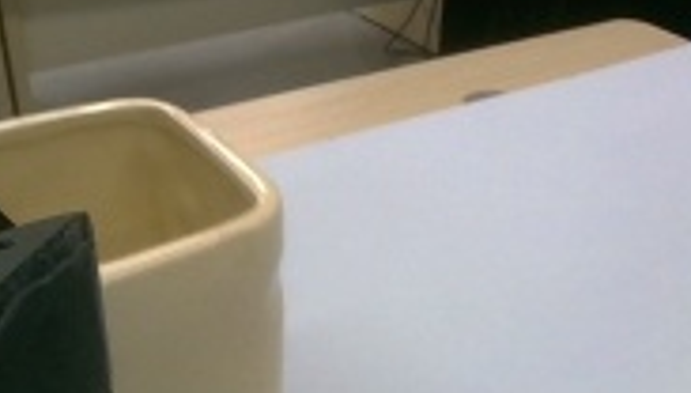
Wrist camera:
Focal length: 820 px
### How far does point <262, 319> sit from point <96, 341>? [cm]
Approximately 13.0 centimeters.

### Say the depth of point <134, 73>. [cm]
Approximately 179.1 centimeters.

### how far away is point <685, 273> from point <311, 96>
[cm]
Approximately 28.2 centimeters.

